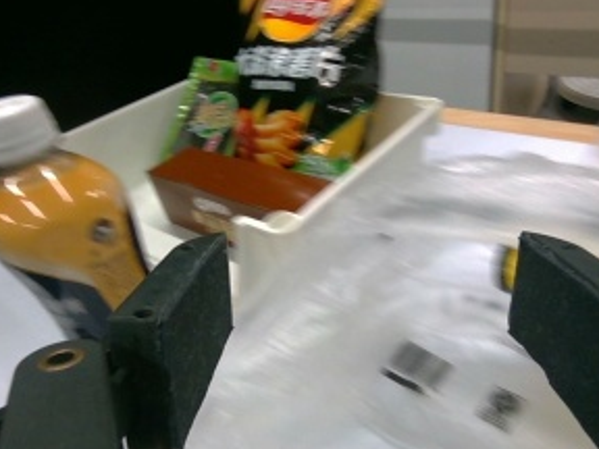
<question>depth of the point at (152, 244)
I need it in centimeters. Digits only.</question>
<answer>39.1</answer>
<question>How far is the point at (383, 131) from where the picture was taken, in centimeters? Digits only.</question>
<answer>37.4</answer>
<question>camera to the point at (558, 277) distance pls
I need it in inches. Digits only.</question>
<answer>3.3</answer>
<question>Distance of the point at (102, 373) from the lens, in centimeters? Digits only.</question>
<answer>6.3</answer>
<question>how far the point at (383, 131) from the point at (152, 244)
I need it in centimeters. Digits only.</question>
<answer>21.6</answer>
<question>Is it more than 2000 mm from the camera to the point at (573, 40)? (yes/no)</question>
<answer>No</answer>
